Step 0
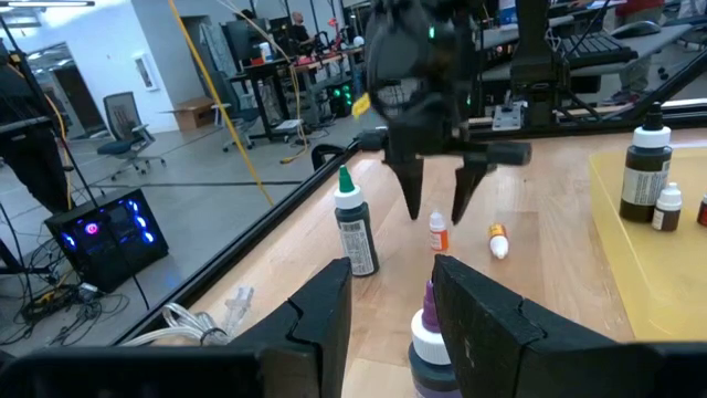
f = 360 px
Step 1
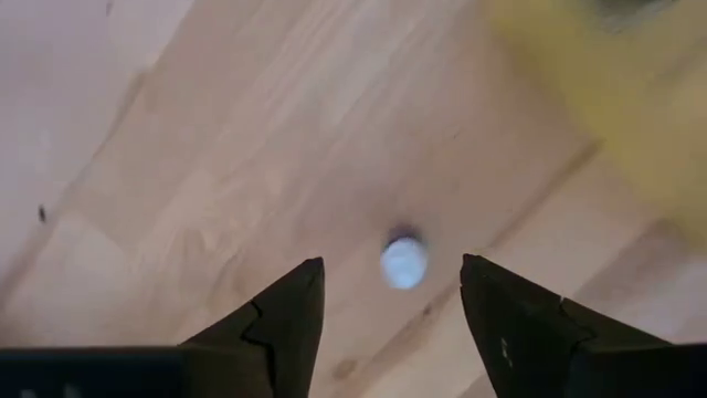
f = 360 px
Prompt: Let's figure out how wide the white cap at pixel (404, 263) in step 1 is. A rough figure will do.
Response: 0.02 m

